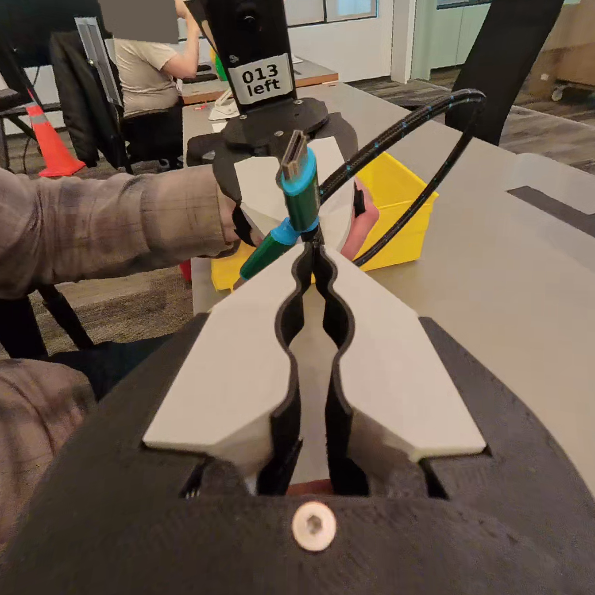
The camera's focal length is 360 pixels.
Input: How far does the spot at pixel [382, 204] lie from the point of view of this shot?
Output: 0.583 meters
Input: the depth at the spot at pixel [507, 460]?
Output: 0.062 meters
Input: the spot at pixel [316, 326] further from lens than the spot at pixel [143, 137]
Output: no
